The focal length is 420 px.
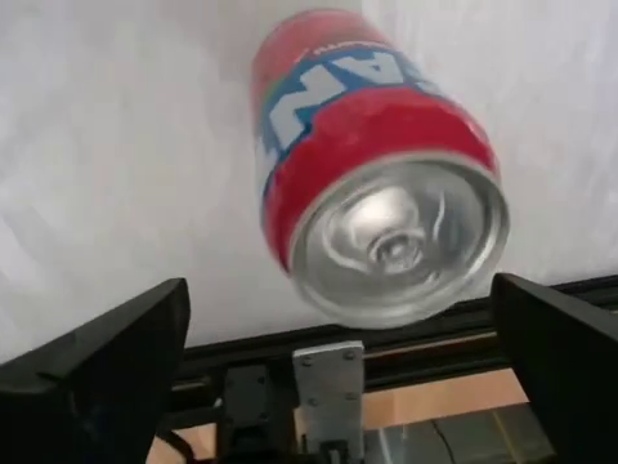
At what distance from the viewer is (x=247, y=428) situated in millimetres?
256

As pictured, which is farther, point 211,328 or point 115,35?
point 211,328

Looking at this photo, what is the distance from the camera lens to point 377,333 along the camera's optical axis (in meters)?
0.305

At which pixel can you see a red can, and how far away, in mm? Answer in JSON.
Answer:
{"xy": [377, 169], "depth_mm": 87}

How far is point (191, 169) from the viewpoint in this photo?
21.6 centimetres

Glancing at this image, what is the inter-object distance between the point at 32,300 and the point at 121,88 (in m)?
0.154

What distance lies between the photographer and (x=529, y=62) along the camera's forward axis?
207 millimetres

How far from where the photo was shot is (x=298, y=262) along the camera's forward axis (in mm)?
98

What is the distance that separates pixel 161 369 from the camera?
0.089 m

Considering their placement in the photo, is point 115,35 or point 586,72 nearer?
point 115,35

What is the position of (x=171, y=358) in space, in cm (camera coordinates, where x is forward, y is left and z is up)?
(9.4, 3.1, -2.9)

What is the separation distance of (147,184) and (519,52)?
0.645 feet

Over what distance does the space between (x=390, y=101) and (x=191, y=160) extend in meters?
0.144

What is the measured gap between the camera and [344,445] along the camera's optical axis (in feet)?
1.209

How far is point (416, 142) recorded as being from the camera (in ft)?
0.286

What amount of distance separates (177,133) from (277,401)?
0.183 meters

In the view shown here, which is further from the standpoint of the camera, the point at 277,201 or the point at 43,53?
the point at 43,53

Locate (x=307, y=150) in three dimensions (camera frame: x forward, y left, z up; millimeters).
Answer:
(92, 0, 18)
